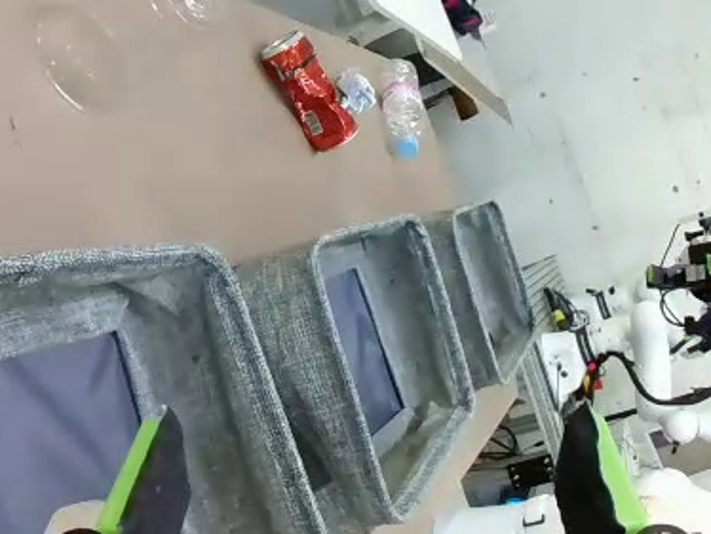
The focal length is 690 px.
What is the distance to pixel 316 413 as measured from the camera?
465 millimetres

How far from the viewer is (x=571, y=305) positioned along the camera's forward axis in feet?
8.553

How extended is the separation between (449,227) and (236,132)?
0.963ft

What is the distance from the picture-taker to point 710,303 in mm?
949

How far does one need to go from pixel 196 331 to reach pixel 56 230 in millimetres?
107

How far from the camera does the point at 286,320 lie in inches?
18.34

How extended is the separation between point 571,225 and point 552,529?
2.913 m

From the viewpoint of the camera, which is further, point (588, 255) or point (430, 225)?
point (588, 255)

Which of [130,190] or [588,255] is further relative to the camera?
[588,255]

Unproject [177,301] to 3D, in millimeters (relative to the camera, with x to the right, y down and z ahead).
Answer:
(-108, 21, 410)

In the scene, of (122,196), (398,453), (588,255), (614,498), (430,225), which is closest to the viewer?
(614,498)

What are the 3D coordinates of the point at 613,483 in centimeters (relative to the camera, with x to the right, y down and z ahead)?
(4.7, 4.0, 11.6)

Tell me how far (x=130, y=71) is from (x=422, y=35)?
3.441ft

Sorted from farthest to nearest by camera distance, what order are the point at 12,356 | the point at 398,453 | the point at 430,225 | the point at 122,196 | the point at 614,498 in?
the point at 430,225 → the point at 398,453 → the point at 122,196 → the point at 12,356 → the point at 614,498

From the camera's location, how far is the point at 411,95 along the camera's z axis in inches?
37.96

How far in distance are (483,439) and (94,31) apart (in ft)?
2.404

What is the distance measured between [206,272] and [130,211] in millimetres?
96

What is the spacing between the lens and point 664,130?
11.111 feet

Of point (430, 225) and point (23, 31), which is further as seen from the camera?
point (430, 225)

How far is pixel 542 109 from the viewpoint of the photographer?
3646 mm

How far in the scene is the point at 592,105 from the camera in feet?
11.578

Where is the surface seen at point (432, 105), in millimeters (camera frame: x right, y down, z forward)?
(428, -888, 3721)

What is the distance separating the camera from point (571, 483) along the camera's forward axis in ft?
0.441
